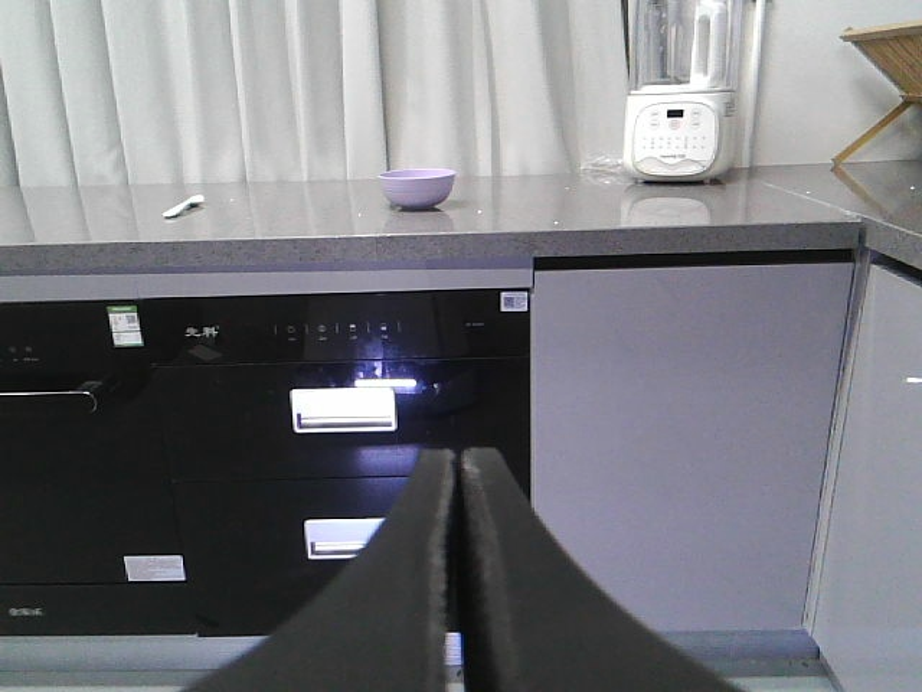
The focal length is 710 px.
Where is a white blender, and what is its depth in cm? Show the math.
Position in the image: (680, 121)
Opposite edges: (631, 87), (735, 92)
Size in pixels = √((735 - 631)² + (92 - 87)²) = 104 px
Actual size ≈ 19.5 cm
Distance = focal length · actual size / size in pixels = 710 · 19.5 / 104 = 133.1 cm
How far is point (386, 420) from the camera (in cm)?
111.0
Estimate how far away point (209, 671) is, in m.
1.252
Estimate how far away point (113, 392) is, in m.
1.122
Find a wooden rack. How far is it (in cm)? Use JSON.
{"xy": [891, 46], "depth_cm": 127.5}
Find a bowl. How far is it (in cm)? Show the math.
Position in the image: (411, 188)
Opposite edges: (382, 188), (451, 188)
Size in pixels = 451 - 382 = 69 px
Actual size ≈ 11.7 cm
Distance = focal length · actual size / size in pixels = 710 · 11.7 / 69 = 120.4 cm
